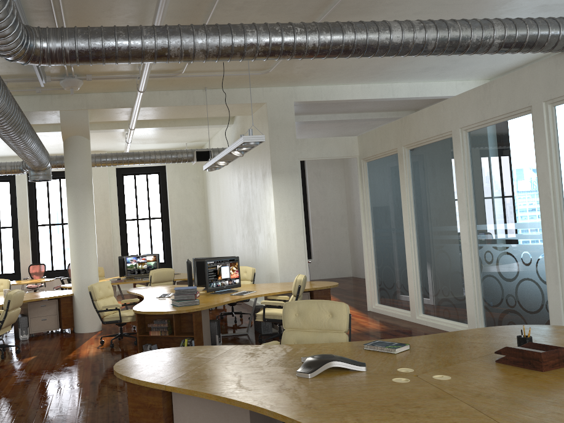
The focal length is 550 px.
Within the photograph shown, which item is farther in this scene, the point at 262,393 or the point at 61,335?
the point at 61,335

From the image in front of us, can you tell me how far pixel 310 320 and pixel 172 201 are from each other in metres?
12.3

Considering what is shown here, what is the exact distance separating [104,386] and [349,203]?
13.3 metres

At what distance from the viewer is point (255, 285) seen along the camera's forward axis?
9.65 m

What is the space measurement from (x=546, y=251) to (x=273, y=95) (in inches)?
218

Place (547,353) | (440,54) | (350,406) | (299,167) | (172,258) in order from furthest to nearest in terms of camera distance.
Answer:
(172,258) → (299,167) → (440,54) → (547,353) → (350,406)

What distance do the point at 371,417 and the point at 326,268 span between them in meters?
15.5

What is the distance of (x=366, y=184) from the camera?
437 inches

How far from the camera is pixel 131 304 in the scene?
29.0 feet

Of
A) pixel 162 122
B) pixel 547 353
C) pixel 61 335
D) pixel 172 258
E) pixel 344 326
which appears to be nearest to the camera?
pixel 547 353

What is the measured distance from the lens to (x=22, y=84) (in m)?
8.59

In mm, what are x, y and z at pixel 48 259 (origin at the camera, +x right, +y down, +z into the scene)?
(-9736, 2037, 21567)

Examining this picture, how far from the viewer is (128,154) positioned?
1249cm

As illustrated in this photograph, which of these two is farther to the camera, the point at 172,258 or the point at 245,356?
the point at 172,258

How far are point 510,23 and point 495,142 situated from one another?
201cm

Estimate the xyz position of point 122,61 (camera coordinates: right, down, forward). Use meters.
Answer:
(-1.49, -1.42, 4.99)

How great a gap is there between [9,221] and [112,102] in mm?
13770

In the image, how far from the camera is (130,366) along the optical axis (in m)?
3.93

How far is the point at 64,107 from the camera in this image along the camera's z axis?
9446mm

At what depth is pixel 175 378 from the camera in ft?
11.8

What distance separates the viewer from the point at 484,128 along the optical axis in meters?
8.01

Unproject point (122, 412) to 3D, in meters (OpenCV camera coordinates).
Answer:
(-1.54, 1.97, 5.14)

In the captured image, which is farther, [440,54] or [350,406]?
[440,54]
